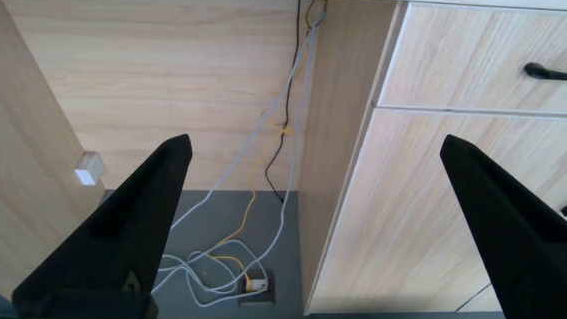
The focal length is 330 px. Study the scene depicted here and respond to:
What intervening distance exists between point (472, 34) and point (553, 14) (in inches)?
2.98

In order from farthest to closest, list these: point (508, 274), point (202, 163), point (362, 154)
point (202, 163) → point (362, 154) → point (508, 274)

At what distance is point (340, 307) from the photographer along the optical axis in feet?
2.936

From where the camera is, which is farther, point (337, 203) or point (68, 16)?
point (68, 16)

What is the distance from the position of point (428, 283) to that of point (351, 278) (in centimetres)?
19.3

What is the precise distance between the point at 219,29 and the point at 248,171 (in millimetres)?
530

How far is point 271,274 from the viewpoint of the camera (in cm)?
109.4

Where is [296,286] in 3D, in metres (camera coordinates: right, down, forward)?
(0.045, 0.406, 1.072)

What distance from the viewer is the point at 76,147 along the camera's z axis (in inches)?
42.92

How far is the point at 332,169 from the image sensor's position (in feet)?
2.037

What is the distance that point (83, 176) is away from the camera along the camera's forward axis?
43.46 inches

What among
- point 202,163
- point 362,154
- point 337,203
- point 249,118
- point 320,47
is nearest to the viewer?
point 362,154

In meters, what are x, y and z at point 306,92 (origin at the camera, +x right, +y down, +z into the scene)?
(0.070, -0.189, 0.965)

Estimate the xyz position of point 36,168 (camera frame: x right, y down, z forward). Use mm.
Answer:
(-655, 24, 924)

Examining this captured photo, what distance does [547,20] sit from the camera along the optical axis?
327 mm

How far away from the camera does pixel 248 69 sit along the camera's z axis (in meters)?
0.923

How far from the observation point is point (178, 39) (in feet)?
2.834

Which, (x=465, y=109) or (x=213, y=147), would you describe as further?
(x=213, y=147)

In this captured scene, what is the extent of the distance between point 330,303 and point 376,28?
720 millimetres

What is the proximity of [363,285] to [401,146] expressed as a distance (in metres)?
0.470

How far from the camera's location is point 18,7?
811 mm

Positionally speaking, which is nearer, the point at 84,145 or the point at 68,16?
the point at 68,16

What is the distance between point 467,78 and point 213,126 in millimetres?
816
